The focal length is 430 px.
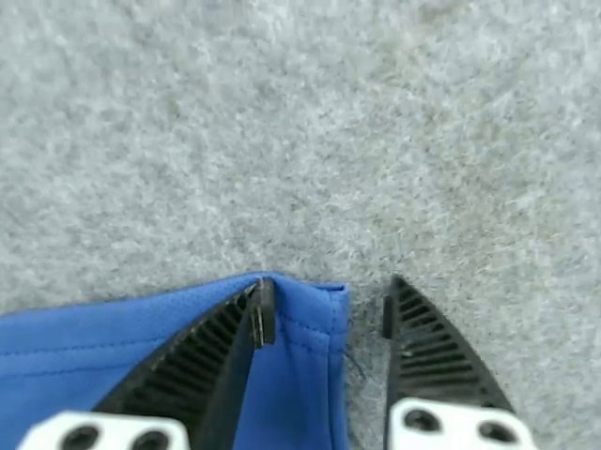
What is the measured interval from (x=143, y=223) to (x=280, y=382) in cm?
6.0

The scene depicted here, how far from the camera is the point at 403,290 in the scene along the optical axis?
116 millimetres

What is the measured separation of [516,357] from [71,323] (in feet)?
0.44

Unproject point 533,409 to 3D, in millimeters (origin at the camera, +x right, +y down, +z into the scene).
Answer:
(81, 63, 143)

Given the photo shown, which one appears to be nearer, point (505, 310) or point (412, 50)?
point (412, 50)

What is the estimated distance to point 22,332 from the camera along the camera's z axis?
114 mm

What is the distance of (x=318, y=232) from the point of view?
12.1cm

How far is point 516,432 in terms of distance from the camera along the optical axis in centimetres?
7.1

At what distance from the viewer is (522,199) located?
0.13 metres

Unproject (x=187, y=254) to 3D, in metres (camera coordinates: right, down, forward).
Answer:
(-0.029, 0.009, 0.117)

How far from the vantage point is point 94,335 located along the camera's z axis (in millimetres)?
115

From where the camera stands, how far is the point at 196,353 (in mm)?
95

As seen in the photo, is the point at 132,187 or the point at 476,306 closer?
the point at 132,187

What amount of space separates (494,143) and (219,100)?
0.255 ft

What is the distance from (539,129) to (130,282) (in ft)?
0.40

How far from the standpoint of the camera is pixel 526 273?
0.434 ft

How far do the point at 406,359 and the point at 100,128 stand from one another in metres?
0.09

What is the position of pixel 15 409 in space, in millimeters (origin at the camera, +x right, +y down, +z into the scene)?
(-76, 52, 118)

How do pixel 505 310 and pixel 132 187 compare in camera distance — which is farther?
pixel 505 310

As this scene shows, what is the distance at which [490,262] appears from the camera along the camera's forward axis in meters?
0.13
